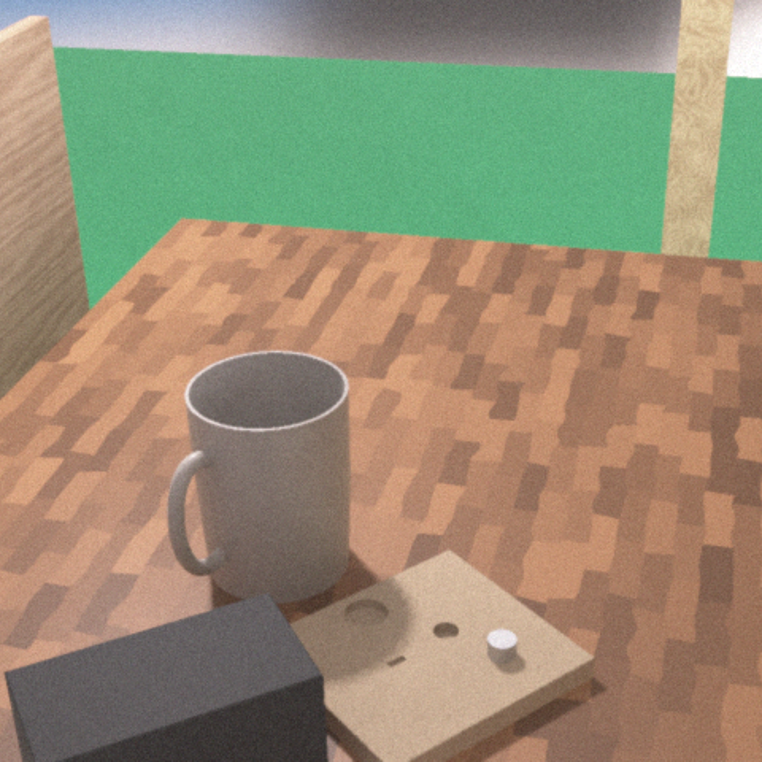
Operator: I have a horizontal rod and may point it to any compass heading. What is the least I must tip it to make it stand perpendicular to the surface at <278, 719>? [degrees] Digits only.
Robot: 0
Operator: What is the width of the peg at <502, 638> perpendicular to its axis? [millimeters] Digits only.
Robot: 16
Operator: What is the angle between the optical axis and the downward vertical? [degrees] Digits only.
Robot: 61
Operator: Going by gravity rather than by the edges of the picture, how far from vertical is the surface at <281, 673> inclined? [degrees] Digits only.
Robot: 90
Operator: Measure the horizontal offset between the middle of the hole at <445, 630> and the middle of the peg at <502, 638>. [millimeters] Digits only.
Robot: 36
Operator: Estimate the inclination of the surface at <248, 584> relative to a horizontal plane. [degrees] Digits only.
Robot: 86
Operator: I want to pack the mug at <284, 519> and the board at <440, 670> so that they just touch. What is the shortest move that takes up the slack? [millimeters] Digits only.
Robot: 27
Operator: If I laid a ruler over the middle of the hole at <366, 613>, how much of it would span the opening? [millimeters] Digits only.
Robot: 26
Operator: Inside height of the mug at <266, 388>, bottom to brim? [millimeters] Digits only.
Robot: 120
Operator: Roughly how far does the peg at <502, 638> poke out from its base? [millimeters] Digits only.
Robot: 11
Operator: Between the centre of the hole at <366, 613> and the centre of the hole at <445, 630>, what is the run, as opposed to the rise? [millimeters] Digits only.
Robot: 48
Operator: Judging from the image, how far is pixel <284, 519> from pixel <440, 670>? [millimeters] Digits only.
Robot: 125
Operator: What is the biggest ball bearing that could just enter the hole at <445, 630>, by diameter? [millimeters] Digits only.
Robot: 15
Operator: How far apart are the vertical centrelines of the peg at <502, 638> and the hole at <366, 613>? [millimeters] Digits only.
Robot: 84
